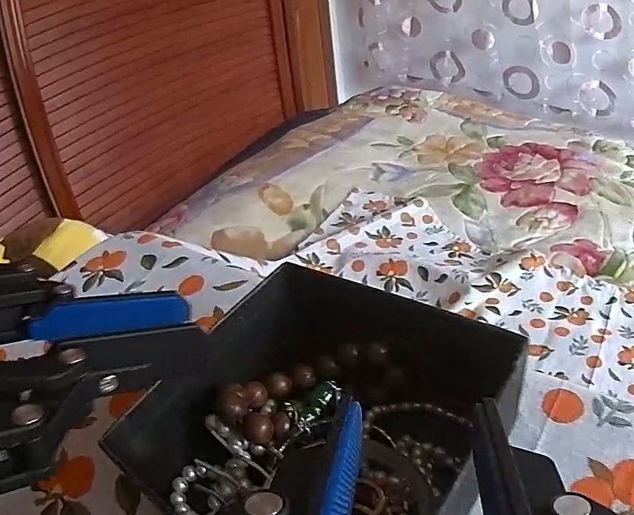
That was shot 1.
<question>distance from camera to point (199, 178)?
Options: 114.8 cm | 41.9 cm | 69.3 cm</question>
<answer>114.8 cm</answer>
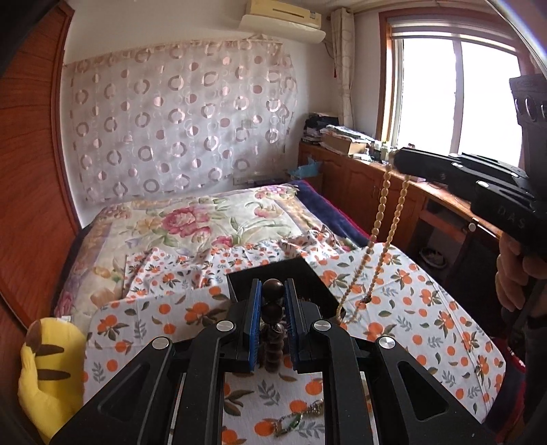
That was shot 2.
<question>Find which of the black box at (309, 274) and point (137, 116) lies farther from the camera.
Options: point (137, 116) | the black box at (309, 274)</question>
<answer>point (137, 116)</answer>
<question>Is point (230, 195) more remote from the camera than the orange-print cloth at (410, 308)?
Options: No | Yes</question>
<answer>Yes</answer>
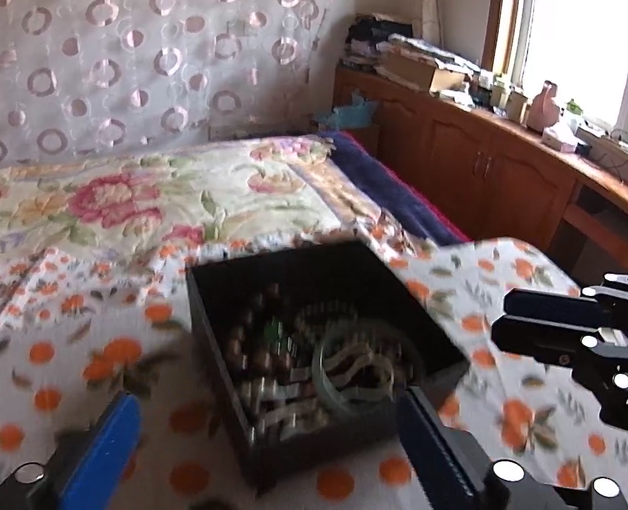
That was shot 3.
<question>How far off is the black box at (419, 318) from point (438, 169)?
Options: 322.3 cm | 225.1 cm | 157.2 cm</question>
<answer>157.2 cm</answer>
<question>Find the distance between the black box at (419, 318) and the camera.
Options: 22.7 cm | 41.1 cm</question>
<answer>22.7 cm</answer>
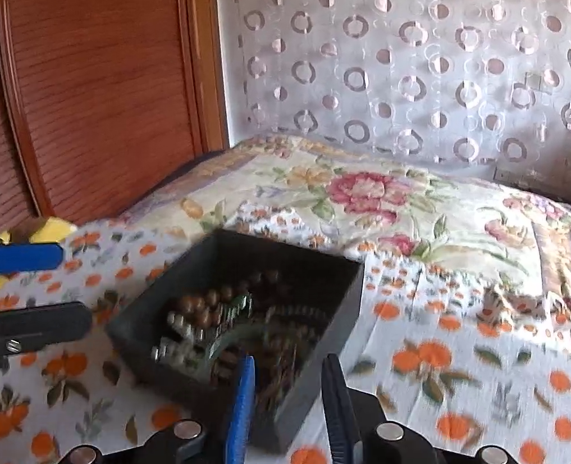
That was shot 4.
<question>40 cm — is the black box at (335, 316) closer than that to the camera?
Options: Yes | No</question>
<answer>Yes</answer>
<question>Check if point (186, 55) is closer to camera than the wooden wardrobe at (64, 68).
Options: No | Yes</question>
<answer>No</answer>
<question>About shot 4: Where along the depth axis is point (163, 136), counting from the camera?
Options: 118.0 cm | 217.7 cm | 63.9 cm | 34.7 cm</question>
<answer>118.0 cm</answer>
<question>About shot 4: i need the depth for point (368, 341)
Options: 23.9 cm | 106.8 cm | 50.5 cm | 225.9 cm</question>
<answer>23.9 cm</answer>
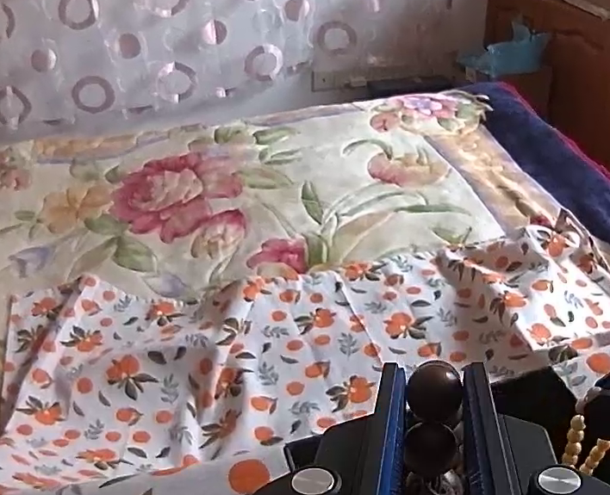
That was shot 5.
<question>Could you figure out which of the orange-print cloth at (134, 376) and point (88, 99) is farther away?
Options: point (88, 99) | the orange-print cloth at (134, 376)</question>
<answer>point (88, 99)</answer>
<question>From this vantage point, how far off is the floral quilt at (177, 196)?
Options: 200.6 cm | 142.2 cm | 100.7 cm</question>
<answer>100.7 cm</answer>
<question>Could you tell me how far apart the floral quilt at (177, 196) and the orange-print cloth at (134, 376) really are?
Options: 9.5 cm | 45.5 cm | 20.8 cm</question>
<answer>45.5 cm</answer>
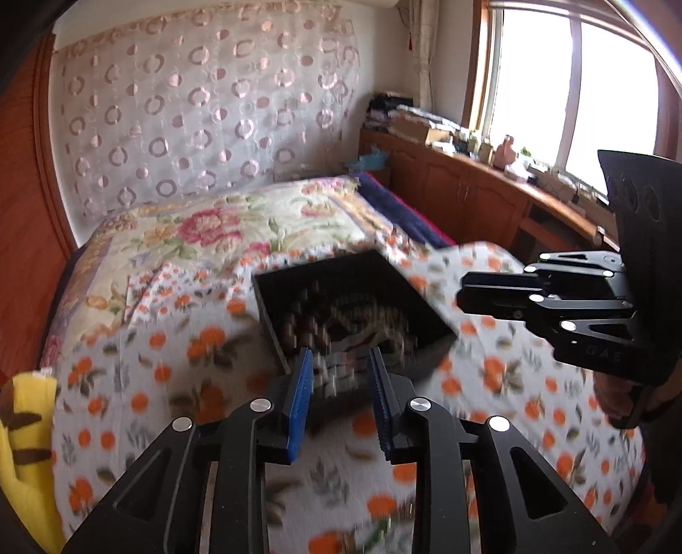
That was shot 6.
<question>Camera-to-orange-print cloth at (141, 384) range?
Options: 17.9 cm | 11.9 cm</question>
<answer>17.9 cm</answer>
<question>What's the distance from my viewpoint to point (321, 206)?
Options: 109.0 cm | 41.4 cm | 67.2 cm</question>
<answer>109.0 cm</answer>
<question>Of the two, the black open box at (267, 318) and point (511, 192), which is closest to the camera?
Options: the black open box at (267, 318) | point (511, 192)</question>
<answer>the black open box at (267, 318)</answer>
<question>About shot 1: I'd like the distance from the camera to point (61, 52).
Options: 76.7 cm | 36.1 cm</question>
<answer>76.7 cm</answer>
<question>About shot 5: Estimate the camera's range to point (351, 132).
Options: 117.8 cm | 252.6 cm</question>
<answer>117.8 cm</answer>
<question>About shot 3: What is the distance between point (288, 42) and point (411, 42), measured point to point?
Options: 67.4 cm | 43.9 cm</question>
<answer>67.4 cm</answer>
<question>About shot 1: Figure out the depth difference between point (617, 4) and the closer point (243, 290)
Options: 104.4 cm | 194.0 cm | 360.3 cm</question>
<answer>104.4 cm</answer>
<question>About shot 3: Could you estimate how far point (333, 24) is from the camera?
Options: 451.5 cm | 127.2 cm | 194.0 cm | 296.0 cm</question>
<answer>194.0 cm</answer>
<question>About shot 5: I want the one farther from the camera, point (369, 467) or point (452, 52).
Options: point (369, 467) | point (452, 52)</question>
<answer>point (452, 52)</answer>
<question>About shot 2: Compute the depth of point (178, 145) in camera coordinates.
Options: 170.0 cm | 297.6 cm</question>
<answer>170.0 cm</answer>
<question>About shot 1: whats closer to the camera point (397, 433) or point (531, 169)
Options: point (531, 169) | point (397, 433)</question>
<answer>point (397, 433)</answer>
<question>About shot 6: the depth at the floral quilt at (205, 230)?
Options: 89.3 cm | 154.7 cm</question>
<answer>89.3 cm</answer>
